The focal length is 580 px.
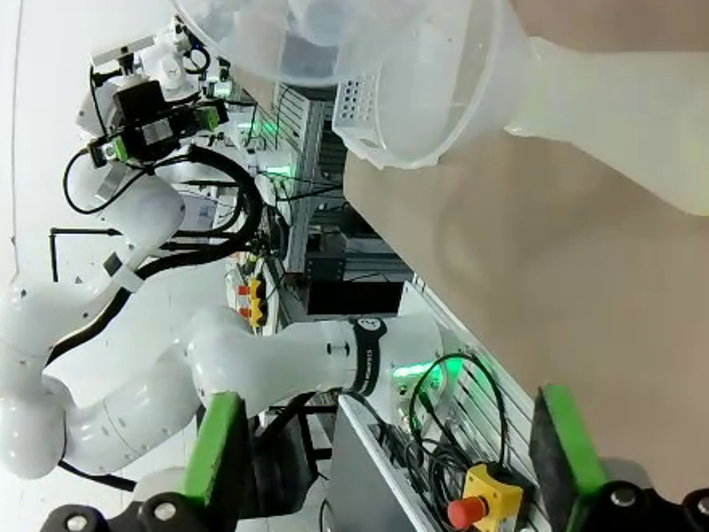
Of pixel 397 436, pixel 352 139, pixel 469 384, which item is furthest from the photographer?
pixel 397 436

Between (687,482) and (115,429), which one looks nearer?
(687,482)

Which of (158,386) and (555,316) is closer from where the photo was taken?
(555,316)

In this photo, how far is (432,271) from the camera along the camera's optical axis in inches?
27.19

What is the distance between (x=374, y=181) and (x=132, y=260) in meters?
0.371

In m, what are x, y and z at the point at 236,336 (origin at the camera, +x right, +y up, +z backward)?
(-0.167, -0.099, -0.811)

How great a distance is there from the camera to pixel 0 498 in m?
2.534

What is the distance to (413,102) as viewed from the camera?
24.8 cm

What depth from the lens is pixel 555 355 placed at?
47.6 cm

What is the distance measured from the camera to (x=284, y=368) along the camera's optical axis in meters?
0.812

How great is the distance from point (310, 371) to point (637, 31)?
0.634 metres

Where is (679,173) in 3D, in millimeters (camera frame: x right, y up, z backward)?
(179, 50, -285)

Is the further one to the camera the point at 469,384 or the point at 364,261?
the point at 364,261

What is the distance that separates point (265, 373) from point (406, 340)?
23.6 centimetres

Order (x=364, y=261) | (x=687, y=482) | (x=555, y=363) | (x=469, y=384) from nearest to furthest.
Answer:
(x=687, y=482) → (x=555, y=363) → (x=469, y=384) → (x=364, y=261)

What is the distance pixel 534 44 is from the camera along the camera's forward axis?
0.240m

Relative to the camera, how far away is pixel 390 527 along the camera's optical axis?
964 millimetres

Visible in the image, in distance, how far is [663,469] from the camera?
355mm

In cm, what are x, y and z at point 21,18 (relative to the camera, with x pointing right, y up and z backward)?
(-261.0, 190.5, -375.4)

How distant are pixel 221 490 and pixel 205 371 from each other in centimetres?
69.3

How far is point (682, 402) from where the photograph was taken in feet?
1.131

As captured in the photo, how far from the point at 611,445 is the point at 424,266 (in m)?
0.351

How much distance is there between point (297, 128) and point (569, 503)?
190.6 centimetres
